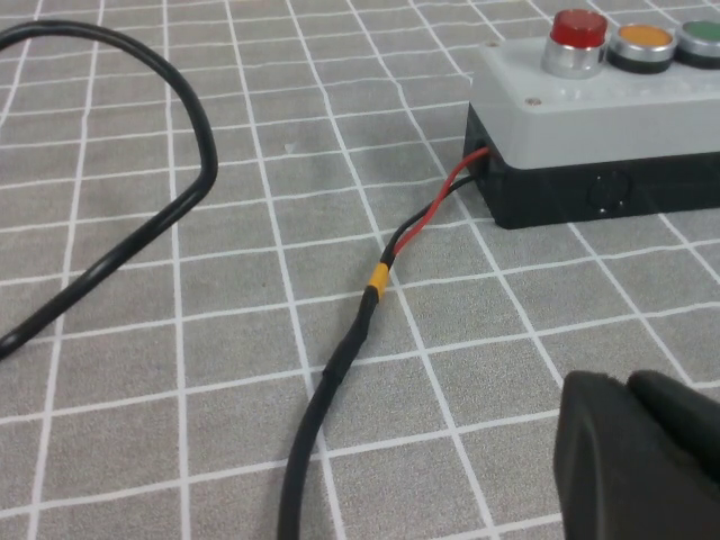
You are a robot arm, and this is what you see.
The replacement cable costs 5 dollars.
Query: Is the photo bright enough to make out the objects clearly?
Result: Yes, the scene is evenly lit and the objects are easy to see.
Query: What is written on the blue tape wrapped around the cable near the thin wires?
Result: The tape around the cable isn't blue; it is yellow-orange, and no writing is visible on it.
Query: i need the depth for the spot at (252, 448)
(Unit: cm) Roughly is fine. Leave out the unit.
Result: 25
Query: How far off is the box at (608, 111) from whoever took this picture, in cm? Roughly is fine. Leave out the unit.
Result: 30
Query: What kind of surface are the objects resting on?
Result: They are resting on a grey surface with a grid of pale lines, like tiles.
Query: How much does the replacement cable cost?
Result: 5 dollars
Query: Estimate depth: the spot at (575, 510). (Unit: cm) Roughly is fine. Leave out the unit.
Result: 11
